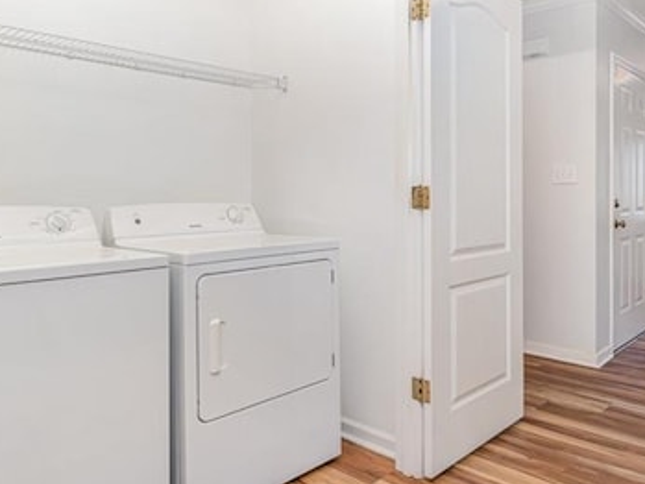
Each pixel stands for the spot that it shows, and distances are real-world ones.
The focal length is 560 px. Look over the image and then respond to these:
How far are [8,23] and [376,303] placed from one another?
180 centimetres

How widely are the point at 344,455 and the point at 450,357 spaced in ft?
2.07

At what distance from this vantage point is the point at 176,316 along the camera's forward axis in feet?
6.29

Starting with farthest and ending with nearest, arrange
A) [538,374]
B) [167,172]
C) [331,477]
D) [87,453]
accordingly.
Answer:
[538,374] > [167,172] > [331,477] > [87,453]

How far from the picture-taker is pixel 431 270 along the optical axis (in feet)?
6.83

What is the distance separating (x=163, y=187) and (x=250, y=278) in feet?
2.93

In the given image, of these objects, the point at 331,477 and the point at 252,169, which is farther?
the point at 252,169

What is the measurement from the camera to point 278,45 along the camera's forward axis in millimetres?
2758

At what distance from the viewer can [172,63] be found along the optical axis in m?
2.55

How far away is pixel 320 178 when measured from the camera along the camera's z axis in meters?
2.59

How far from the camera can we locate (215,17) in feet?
9.17

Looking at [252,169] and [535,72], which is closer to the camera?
[252,169]

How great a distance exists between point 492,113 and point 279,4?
47.5 inches

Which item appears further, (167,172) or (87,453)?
(167,172)

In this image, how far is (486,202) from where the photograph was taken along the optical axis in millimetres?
2323

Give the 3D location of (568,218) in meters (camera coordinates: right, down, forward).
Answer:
(1.60, -0.15, 3.43)

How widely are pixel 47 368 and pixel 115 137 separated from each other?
46.6 inches

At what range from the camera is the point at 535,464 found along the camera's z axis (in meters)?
2.22

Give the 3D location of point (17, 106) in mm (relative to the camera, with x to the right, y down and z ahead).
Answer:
(-1137, -525, 2259)

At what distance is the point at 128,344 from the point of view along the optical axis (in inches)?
70.4

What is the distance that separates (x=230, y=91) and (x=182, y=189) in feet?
1.83

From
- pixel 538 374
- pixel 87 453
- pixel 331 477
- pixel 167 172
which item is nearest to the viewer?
pixel 87 453

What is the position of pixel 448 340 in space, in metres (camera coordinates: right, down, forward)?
(0.50, 0.39, 2.18)
